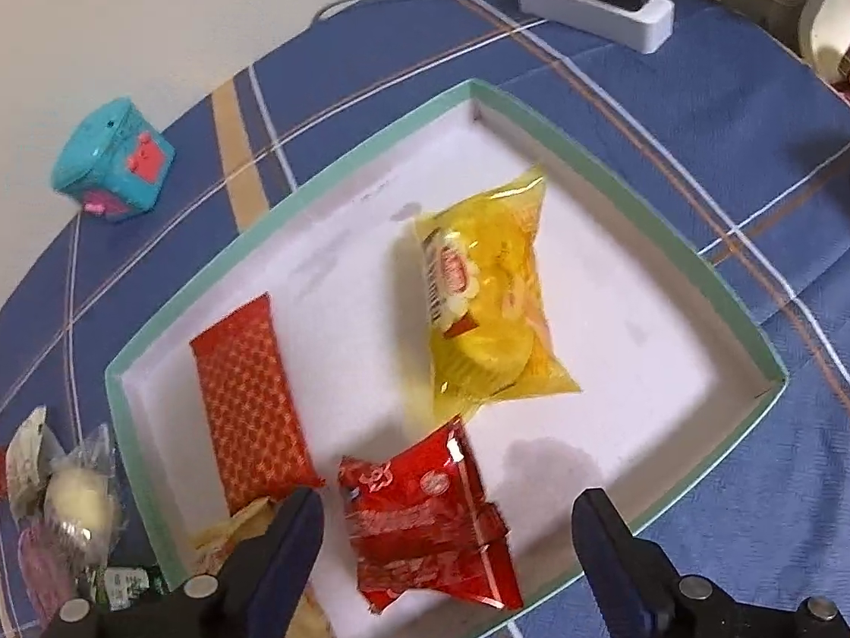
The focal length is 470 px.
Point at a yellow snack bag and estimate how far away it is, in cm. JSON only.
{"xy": [495, 298], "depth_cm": 16.9}
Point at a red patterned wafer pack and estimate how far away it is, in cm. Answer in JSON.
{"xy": [250, 398], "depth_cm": 22.9}
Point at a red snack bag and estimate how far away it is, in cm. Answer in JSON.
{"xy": [426, 530], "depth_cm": 15.6}
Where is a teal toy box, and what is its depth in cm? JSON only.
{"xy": [113, 162], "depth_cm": 26.8}
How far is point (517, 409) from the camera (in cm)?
20.5
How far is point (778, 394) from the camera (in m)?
0.150
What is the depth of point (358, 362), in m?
0.230
